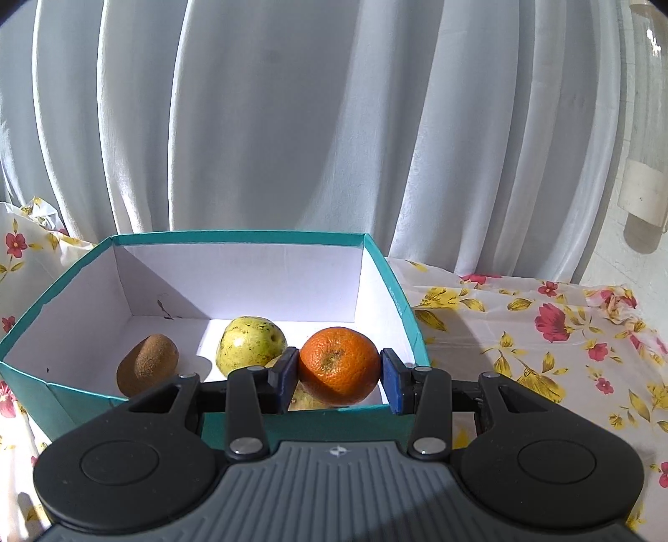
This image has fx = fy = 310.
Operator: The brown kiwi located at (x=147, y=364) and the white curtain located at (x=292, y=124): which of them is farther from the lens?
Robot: the white curtain
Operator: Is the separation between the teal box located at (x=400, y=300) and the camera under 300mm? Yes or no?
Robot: yes
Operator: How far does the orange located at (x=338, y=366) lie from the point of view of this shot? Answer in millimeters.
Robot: Approximately 115mm.
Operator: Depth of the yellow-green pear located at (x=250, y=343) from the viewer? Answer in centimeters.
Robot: Depth: 23.7cm.
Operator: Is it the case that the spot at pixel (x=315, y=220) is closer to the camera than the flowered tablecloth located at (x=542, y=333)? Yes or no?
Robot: no
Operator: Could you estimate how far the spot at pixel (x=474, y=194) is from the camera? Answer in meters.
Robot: It's roughly 0.419m from the lens.
